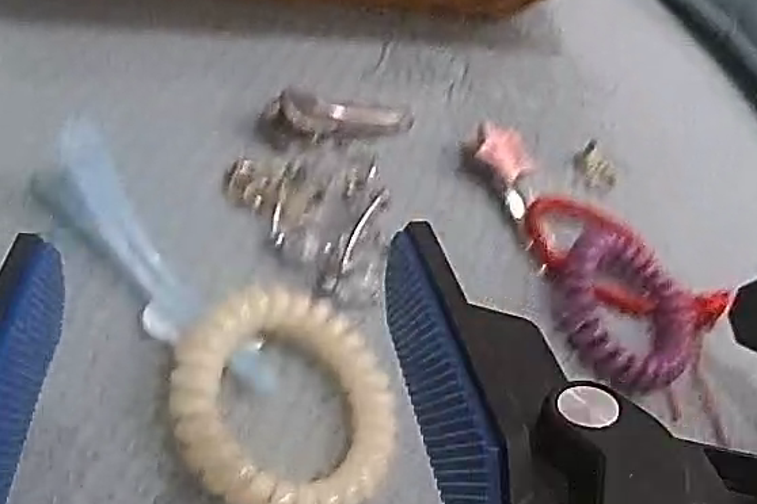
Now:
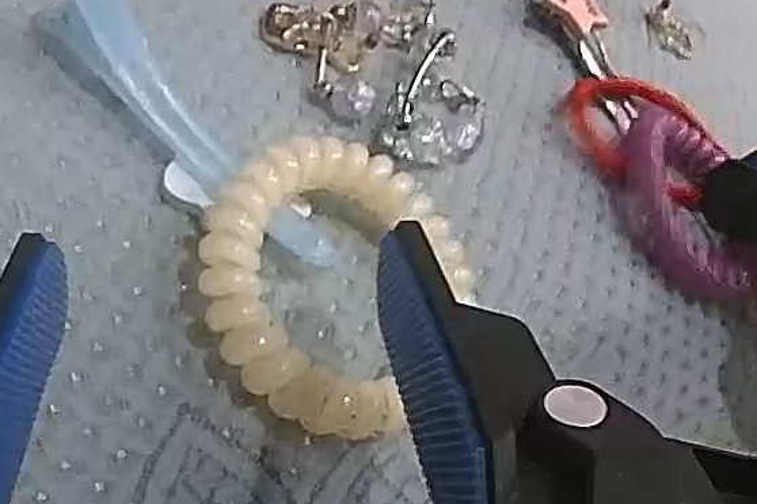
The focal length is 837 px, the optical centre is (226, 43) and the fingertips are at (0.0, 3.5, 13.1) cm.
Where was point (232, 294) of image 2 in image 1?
[197, 413]
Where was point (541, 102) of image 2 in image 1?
[468, 246]
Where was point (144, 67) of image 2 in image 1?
[125, 220]
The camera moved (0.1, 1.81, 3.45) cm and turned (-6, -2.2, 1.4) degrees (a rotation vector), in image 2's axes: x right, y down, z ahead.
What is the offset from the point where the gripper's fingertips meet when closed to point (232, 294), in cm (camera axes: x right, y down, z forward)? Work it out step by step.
Same point in image 1: (197, 413)
Lens distortion: too large to triangulate
Depth ≈ 13.1 cm
Right of the camera ≈ 0.1 cm
Down from the camera ≈ 4.1 cm
From the fingertips = (right, down, depth) - fingertips = (0.1, 4.1, 13.1) - (0.0, 3.5, 13.1) = (0.1, 0.6, 0.0) cm
Would the fingertips close on that exact spot? yes
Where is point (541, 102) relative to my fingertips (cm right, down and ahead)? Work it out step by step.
Same point in image 1: (468, 246)
Lens distortion: too large to triangulate
Depth ≈ 20.5 cm
Right of the camera ≈ 8.1 cm
Down from the camera ≈ 1.5 cm
From the fingertips = (right, down, depth) - fingertips = (8.1, 1.5, 20.5) - (0.0, 3.5, 13.1) = (8.1, -2.0, 7.4) cm
Would the fingertips close on that exact spot? no
